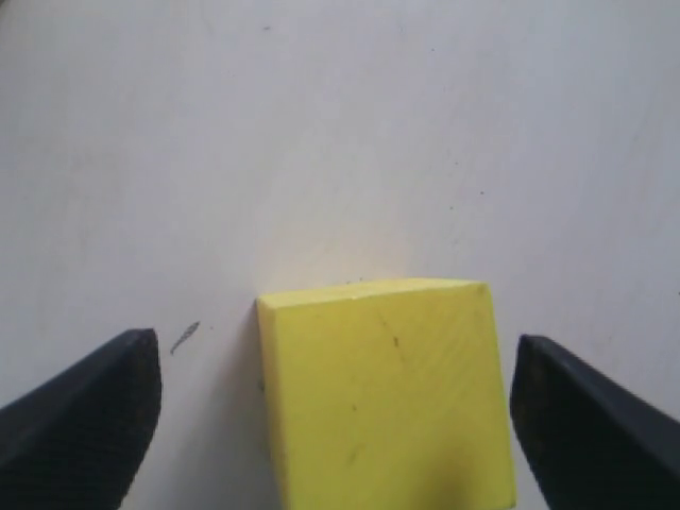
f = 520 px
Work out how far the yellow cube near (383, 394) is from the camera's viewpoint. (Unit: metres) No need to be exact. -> 0.13 metres
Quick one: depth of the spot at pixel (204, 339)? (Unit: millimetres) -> 183 millimetres
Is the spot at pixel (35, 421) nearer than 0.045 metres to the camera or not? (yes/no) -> No
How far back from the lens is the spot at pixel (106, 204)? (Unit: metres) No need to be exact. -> 0.18 metres
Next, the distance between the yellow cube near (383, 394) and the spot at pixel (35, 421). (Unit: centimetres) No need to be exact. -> 8 centimetres
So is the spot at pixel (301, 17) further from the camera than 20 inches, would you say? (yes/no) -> No
